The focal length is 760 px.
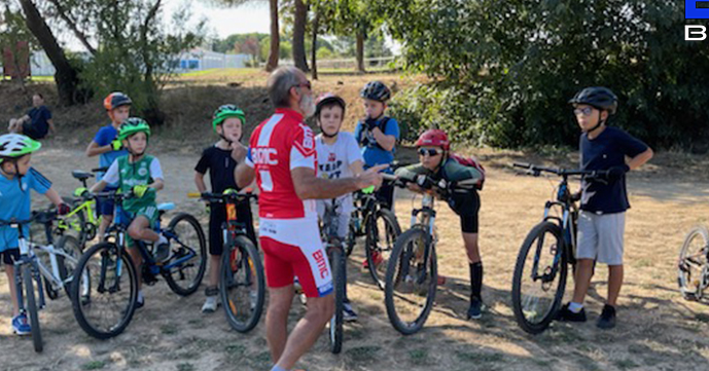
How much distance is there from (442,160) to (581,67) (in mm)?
12053

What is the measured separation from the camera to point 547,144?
17.8m

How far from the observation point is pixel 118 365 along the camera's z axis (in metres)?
5.57

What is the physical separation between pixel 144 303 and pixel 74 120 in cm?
1937

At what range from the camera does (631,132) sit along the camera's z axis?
1683 cm

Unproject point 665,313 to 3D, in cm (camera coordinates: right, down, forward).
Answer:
(269, 111, 651)

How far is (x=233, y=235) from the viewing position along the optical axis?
616 cm

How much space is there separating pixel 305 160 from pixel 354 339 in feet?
7.26

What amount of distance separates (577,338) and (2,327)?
4732 millimetres

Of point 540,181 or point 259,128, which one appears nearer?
point 259,128

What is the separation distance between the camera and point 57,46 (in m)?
25.1

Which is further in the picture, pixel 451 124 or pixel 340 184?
pixel 451 124

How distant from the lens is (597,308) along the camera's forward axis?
673cm

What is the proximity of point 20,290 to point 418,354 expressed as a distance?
3.20 m

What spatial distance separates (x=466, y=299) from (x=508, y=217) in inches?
163

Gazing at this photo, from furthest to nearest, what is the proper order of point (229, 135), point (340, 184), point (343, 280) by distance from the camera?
point (229, 135) > point (343, 280) > point (340, 184)

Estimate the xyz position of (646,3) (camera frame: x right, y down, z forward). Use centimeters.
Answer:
(546, -340, 1421)

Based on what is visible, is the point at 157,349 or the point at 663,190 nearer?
the point at 157,349

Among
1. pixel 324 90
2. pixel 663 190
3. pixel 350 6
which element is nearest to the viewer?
pixel 663 190

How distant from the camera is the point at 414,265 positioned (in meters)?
6.18

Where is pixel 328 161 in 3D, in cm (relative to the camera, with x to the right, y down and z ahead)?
(-21, -19, 630)

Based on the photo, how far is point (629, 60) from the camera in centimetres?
1708

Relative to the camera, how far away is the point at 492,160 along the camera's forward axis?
1683 cm
